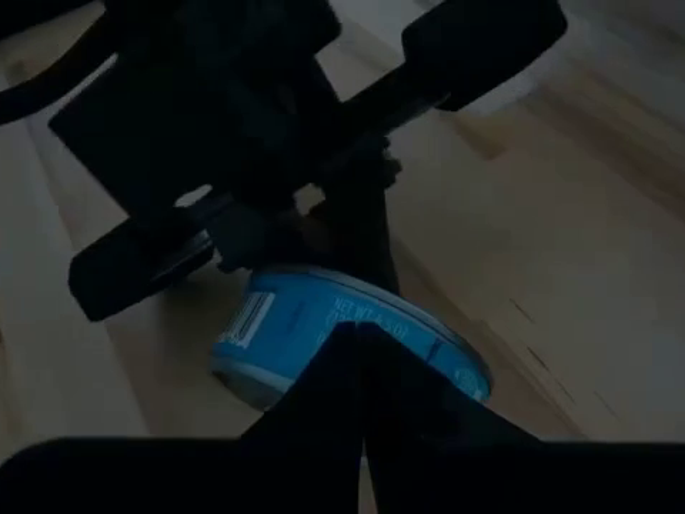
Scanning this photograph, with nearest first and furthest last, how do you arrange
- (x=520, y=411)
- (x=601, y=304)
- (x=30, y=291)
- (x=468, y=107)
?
(x=520, y=411)
(x=601, y=304)
(x=30, y=291)
(x=468, y=107)

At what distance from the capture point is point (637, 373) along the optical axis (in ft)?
0.596

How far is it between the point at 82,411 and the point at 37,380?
2.9cm

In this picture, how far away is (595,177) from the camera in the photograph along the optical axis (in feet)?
0.761

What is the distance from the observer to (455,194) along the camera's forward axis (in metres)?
0.233

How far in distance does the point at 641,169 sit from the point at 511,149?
0.198 ft

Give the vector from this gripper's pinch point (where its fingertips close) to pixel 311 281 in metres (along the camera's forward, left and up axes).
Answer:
(0.012, 0.012, 0.013)

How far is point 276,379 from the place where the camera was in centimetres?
11.6

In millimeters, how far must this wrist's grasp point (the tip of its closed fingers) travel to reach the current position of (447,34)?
87

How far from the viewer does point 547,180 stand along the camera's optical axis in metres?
0.233

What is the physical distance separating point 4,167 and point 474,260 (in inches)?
10.92

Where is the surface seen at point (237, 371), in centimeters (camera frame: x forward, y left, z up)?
(12.2, 2.8, -3.1)

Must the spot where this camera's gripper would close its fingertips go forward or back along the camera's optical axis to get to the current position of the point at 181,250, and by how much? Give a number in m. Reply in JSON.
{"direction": "forward", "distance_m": 0.076}

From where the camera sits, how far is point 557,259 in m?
0.210

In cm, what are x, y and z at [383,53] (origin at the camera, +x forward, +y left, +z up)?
(29.6, -2.5, 12.9)

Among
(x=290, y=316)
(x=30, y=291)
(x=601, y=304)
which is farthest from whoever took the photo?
(x=30, y=291)

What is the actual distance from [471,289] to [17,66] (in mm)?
353

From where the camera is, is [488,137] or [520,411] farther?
[488,137]

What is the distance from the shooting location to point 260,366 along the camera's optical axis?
118 mm

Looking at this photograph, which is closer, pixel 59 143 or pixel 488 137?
pixel 488 137

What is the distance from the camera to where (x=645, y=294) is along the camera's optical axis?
0.198 metres

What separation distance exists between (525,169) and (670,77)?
10.7 cm

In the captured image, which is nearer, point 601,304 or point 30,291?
point 601,304

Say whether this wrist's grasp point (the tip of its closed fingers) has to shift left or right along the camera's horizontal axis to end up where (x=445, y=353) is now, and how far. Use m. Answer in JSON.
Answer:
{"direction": "right", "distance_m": 0.022}

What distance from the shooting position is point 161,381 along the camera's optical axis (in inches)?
7.56

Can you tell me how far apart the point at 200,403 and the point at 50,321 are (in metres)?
0.089

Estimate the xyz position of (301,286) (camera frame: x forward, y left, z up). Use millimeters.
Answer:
(122, 11, -8)
